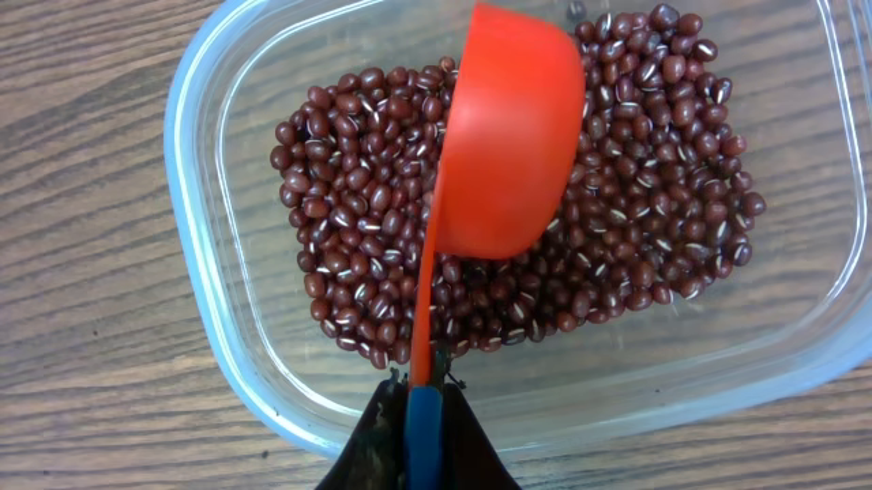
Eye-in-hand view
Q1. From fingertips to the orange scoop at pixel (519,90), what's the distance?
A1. roughly 73 mm

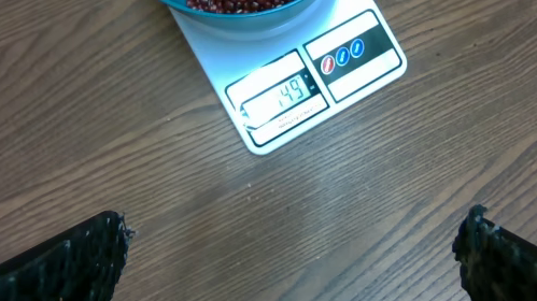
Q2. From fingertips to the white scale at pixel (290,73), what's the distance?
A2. roughly 202 mm

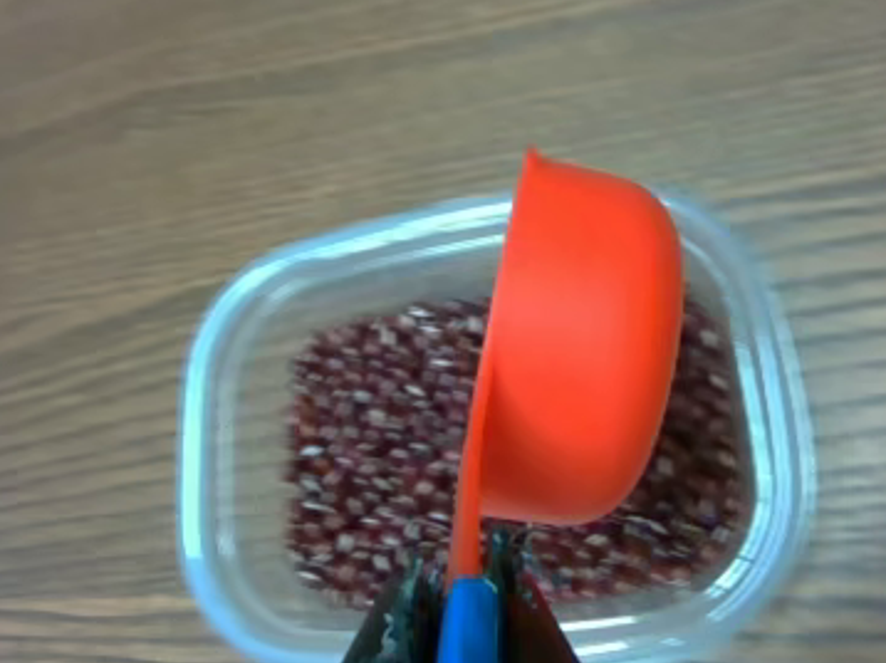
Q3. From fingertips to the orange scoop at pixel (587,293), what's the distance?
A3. roughly 46 mm

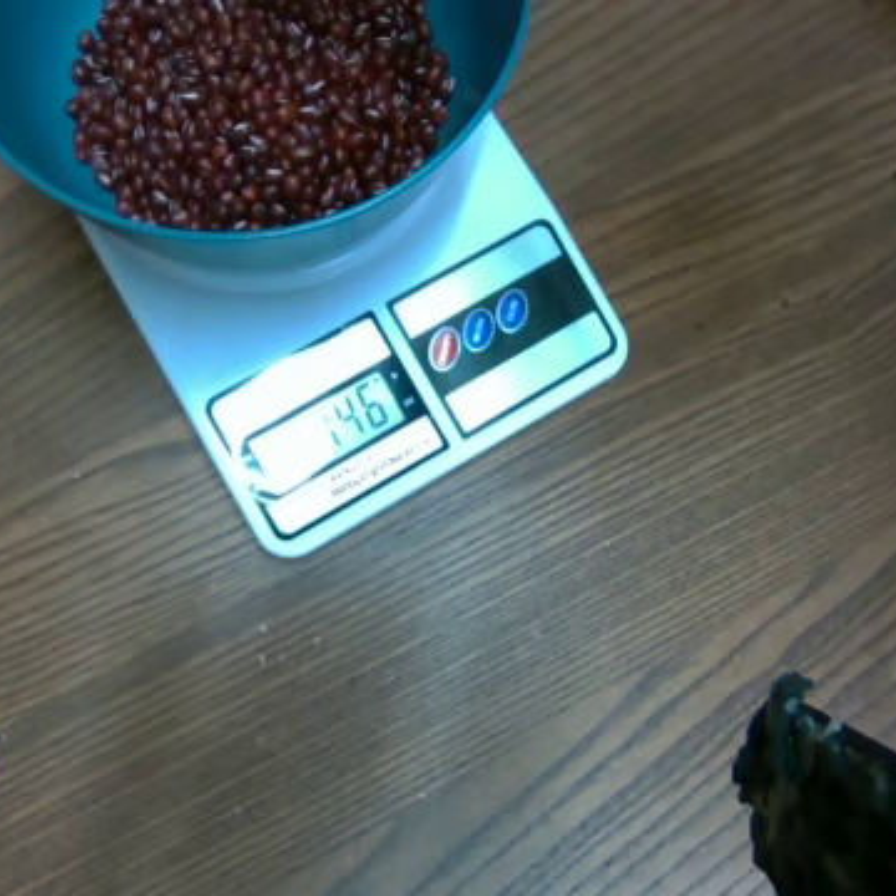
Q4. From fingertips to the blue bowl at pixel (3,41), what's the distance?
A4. roughly 246 mm

